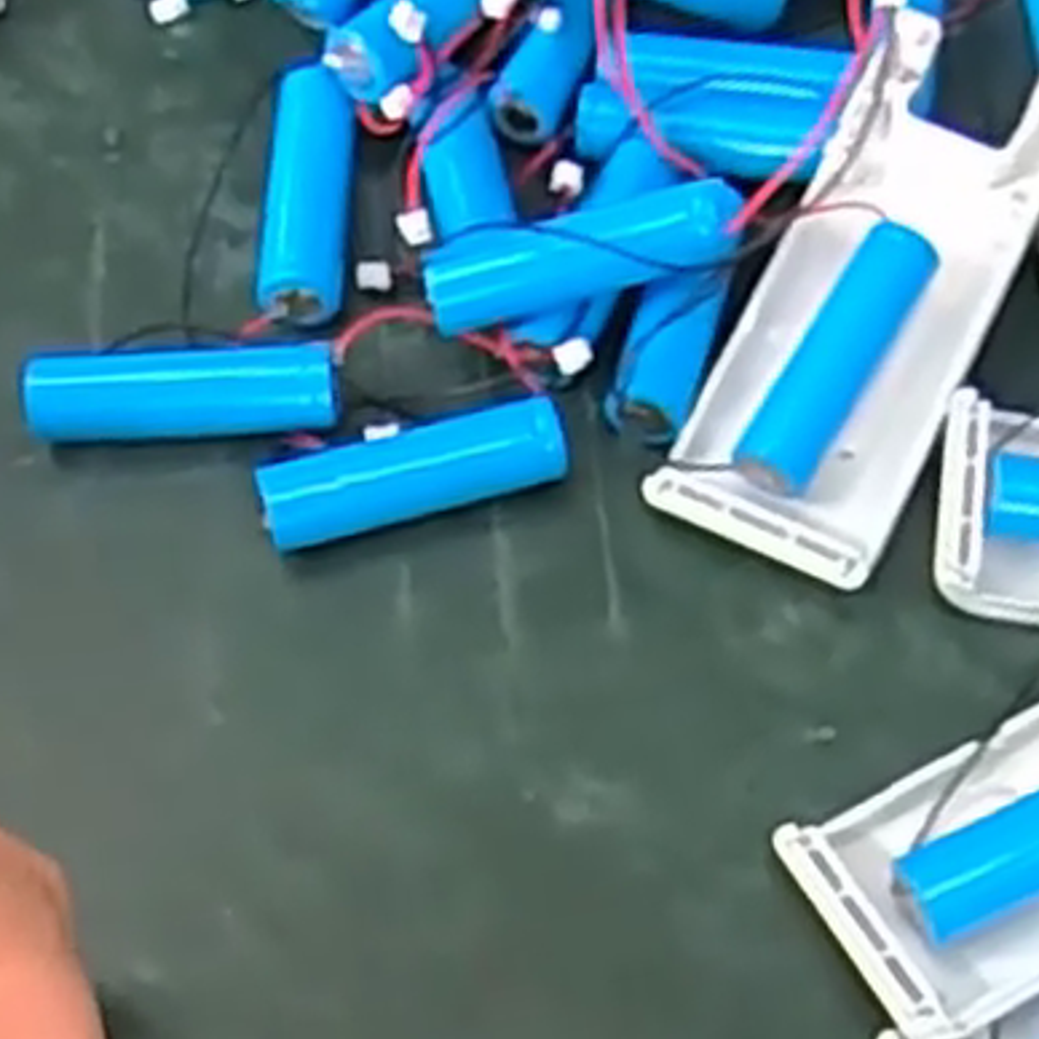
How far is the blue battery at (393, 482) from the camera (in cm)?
30.5
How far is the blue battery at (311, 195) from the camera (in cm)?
32.8
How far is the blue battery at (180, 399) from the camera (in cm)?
30.7
